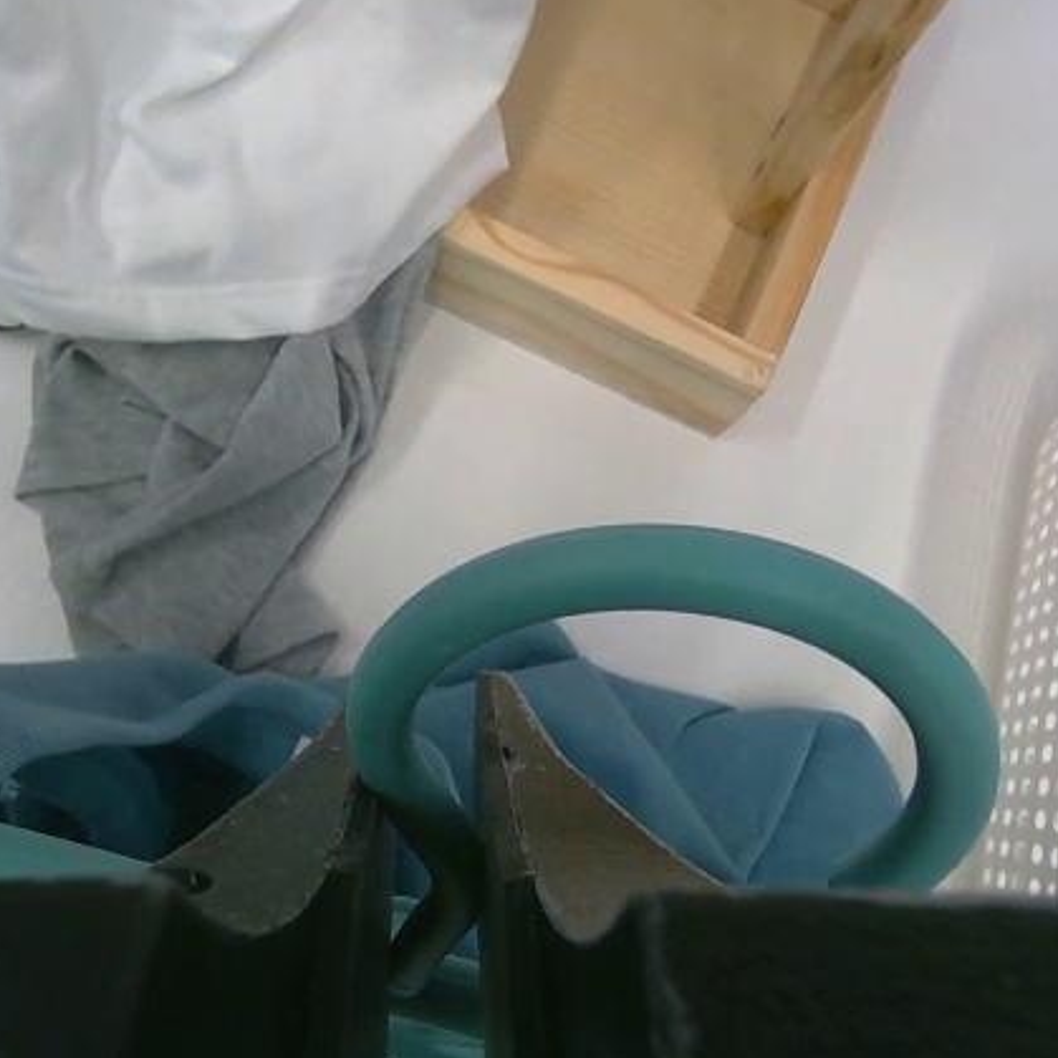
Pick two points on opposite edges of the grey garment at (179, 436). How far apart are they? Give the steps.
True size ≈ 12.3 cm
Opposite edges: (33, 415), (356, 462)
Size in pixels = √((356 - 33)² + (462 - 415)²) = 326 px
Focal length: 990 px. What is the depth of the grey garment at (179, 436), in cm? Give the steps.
Depth = focal length × true size / size in pixels = 990 × 12.3 / 326 = 37.4 cm
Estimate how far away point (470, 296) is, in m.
0.391
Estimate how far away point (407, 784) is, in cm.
9.9
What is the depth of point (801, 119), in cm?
36.7
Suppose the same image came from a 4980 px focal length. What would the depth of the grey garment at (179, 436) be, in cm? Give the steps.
Depth = focal length × true size / size in pixels = 4980 × 12.3 / 326 = 187.9 cm
